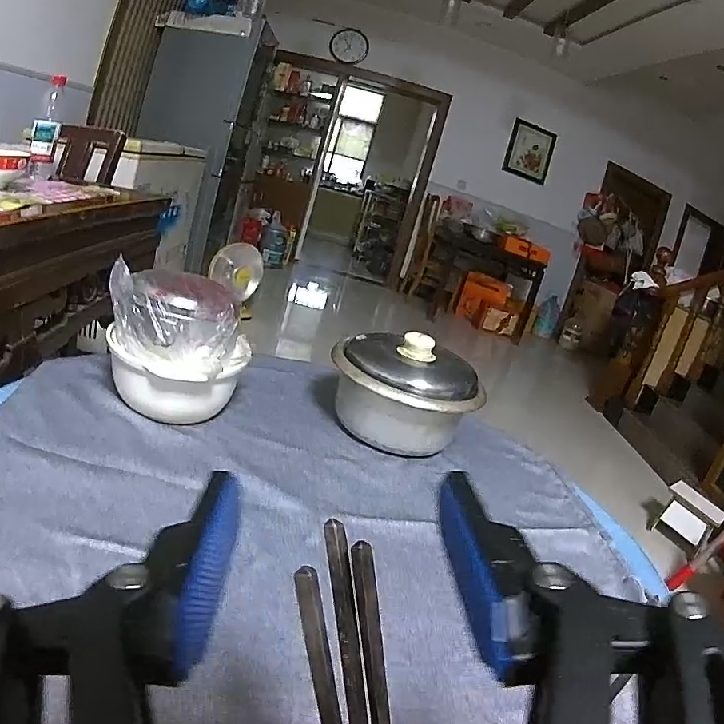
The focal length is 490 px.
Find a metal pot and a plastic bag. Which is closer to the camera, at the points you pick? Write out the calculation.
Metal pot: pixel (404, 391), depth ≈ 59.5 cm
Plastic bag: pixel (177, 323), depth ≈ 51.6 cm
Depths: 51.6 < 59.5
Closer to the camera: plastic bag
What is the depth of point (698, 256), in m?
4.73
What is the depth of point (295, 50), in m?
4.11
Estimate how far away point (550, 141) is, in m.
4.34
